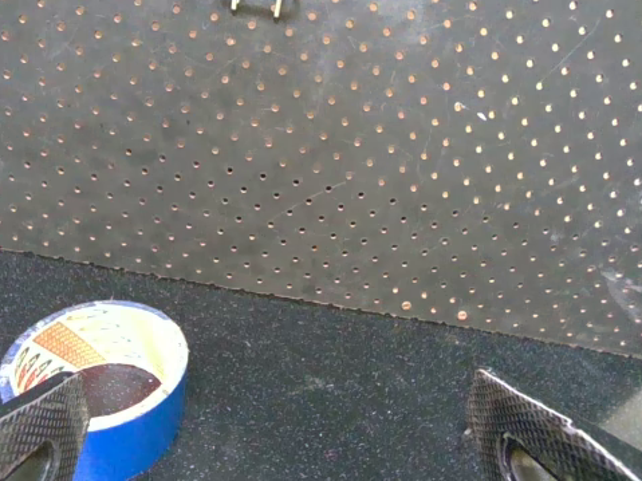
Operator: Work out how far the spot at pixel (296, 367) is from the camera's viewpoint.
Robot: It's 30.3 cm away.
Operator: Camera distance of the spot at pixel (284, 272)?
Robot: Maybe 37.4 cm.
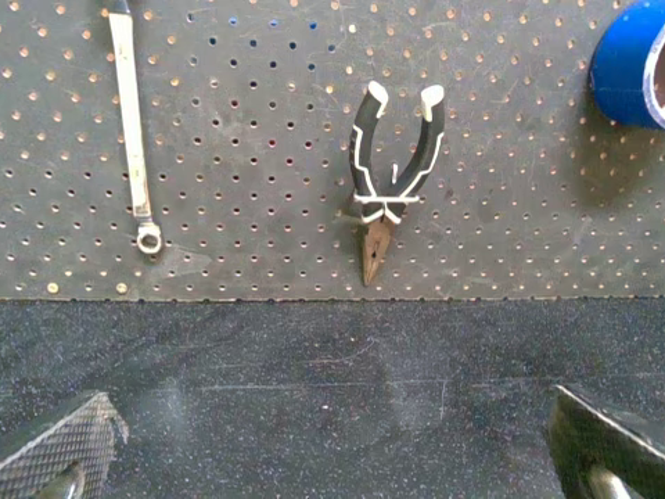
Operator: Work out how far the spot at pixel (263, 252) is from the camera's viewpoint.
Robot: It's 35.6 cm away.
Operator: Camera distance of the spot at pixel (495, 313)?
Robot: Maybe 39.2 cm.
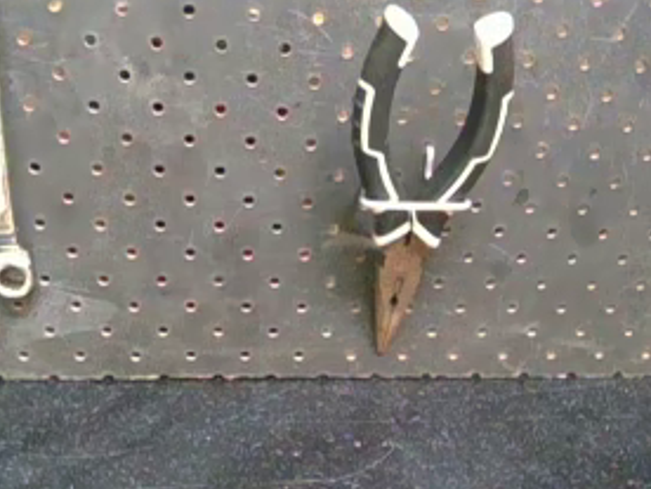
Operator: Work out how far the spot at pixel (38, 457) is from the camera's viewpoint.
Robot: It's 31.4 cm away.
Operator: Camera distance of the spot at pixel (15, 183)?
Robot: Maybe 32.3 cm.
